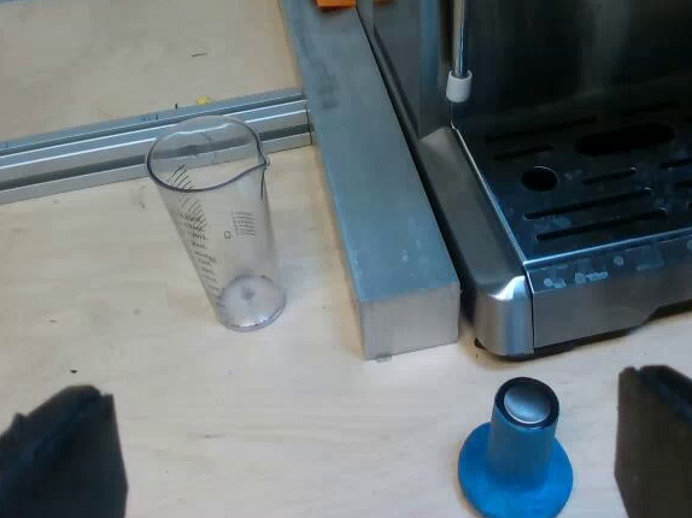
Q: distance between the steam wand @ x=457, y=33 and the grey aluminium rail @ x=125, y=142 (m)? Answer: 0.231m
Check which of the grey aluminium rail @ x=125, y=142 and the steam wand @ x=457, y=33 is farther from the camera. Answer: The grey aluminium rail
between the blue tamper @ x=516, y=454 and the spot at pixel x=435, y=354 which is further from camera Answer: The spot at pixel x=435, y=354
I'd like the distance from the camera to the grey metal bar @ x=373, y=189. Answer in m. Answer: 0.403m
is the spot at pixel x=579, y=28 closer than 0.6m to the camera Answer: Yes
